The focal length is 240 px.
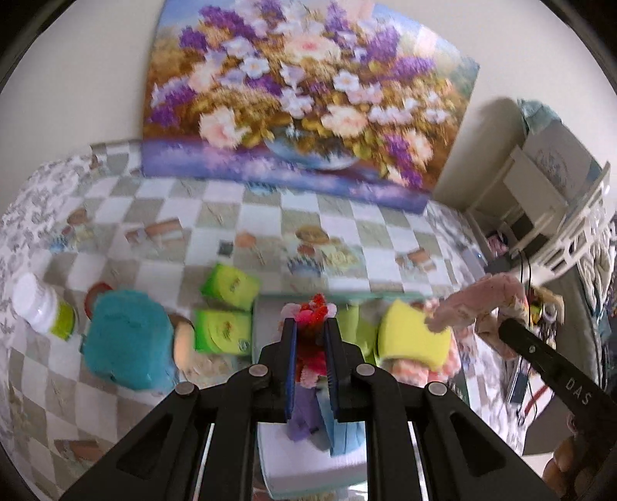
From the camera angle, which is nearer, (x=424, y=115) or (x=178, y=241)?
(x=178, y=241)

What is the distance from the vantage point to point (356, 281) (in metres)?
0.348

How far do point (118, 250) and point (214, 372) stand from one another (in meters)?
0.227

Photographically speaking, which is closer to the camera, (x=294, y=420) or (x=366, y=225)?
(x=294, y=420)

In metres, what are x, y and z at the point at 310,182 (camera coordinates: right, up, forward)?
(0.006, 0.152, 0.417)

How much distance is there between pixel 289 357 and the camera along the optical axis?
88 millimetres

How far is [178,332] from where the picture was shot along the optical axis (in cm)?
20.2

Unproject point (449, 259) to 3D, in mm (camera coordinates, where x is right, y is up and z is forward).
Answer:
(304, 11, 443)

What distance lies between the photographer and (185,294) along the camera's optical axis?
26.9 centimetres

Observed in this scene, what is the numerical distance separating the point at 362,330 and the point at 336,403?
23.7cm

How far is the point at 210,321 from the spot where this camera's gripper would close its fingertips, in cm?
15.4

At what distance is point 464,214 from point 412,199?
0.291m

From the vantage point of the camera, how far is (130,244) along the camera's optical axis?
0.278 meters

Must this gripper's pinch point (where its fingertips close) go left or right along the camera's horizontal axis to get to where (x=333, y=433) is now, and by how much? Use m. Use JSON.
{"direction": "right", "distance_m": 0.026}

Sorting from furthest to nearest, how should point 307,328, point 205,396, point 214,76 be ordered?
point 214,76
point 307,328
point 205,396

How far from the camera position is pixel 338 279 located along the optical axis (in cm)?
34.2

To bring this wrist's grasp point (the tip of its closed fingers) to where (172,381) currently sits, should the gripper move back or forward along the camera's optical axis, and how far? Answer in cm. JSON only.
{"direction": "forward", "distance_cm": 5.5}

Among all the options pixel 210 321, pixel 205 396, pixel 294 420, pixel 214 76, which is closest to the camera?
pixel 205 396

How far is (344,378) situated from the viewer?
0.252 feet

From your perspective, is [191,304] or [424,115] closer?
[191,304]

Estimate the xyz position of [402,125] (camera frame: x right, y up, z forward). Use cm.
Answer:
(17.3, 25.7, 35.4)

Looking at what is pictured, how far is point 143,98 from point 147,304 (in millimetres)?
443

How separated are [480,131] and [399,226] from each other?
14.58 inches

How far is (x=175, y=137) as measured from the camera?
317mm

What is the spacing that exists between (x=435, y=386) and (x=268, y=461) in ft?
0.744

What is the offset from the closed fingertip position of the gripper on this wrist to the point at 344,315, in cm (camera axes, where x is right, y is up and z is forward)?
(4.5, -2.6, 14.7)

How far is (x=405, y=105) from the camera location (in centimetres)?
32.9
